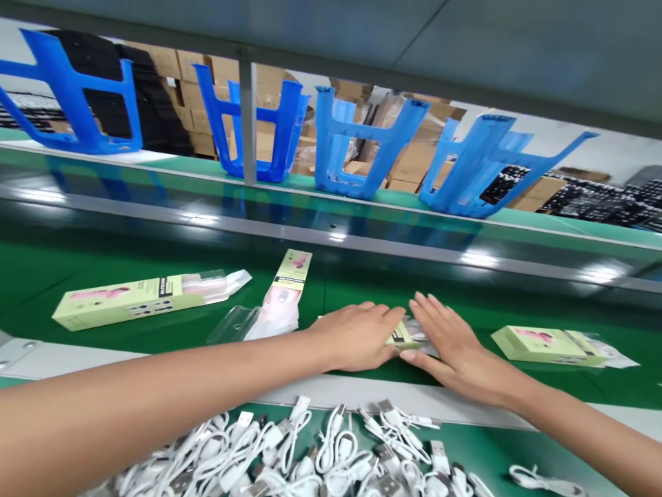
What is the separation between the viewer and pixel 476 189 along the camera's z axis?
109.0 cm

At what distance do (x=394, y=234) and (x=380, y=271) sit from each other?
319 millimetres

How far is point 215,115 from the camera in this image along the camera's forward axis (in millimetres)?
747

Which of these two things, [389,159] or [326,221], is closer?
[389,159]

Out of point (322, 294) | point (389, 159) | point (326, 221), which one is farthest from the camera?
point (326, 221)

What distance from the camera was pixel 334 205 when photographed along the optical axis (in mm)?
987

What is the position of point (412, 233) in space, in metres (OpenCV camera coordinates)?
(0.408, -0.103, 1.113)

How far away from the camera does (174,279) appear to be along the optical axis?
309mm

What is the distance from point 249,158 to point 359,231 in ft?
2.09

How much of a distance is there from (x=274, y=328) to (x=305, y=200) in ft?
2.65

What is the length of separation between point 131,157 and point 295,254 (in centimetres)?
109.0

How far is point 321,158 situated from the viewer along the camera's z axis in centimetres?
88.1

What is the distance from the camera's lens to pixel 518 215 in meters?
1.15

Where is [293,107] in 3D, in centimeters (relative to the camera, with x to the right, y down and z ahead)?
(-13.6, -66.2, 76.2)

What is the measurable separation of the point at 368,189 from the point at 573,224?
1200 mm

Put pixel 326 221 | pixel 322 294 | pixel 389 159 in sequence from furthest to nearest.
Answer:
pixel 326 221
pixel 389 159
pixel 322 294

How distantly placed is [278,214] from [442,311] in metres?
0.87

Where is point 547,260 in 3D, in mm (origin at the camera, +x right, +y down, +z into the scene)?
(1157, 85, 1202)

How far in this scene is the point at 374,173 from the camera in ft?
2.88

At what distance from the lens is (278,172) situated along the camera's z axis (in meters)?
0.94

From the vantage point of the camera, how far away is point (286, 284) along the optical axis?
0.35 m

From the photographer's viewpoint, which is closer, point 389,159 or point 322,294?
point 322,294
